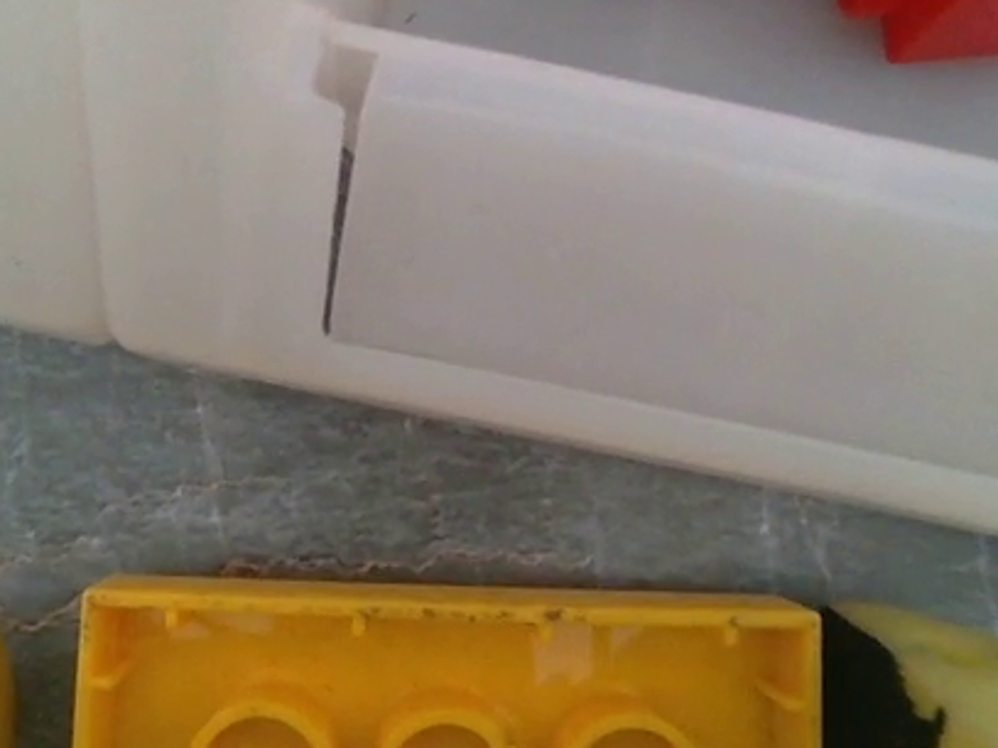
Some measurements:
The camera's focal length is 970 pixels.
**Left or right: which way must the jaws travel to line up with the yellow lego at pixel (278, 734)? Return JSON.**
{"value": "left"}

